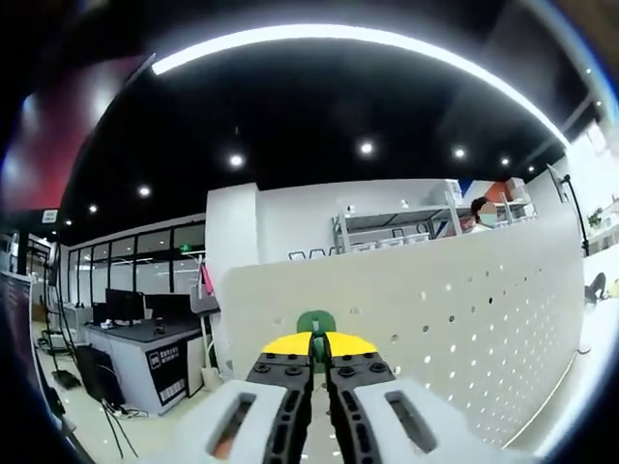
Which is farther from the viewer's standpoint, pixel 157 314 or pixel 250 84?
pixel 157 314

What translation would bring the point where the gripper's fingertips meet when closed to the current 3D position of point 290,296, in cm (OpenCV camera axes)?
(-1.3, -1.2, 0.3)

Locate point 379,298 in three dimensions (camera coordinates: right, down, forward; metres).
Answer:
(0.043, 0.041, 0.127)

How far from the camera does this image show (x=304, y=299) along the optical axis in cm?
12.7

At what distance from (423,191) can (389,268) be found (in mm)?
3380

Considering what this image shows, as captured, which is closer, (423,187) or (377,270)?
(377,270)

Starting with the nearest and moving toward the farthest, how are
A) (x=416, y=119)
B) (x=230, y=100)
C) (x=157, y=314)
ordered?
(x=230, y=100) → (x=416, y=119) → (x=157, y=314)

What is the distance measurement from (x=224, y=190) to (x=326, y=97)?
5.740ft

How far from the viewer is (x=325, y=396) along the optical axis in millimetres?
109

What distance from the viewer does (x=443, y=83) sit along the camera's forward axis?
1.526 m

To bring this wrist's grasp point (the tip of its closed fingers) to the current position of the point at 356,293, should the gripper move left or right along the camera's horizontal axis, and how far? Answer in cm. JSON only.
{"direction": "right", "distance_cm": 3.0}

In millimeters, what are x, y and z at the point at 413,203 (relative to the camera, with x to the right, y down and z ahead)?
(1522, -515, 2871)

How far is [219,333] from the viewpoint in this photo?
6.549 ft

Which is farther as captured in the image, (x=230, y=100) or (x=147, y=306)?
(x=147, y=306)

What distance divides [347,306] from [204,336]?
95.84 inches

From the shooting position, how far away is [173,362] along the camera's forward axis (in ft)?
4.401

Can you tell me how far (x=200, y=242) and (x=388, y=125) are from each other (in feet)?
11.012

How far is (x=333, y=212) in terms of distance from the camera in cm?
278.4

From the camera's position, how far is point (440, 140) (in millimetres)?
2426

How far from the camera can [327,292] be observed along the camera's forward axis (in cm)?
12.8

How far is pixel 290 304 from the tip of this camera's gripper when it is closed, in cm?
1.5

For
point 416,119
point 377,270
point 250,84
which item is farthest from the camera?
point 416,119

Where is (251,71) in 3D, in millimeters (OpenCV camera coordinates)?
(-605, -1595, 1415)

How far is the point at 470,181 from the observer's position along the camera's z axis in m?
3.098

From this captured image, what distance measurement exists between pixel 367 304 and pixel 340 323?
0.070 ft

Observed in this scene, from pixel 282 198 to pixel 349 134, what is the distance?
4.156 feet

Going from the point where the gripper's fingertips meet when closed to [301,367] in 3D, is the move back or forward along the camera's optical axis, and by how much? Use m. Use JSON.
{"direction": "back", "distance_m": 0.056}
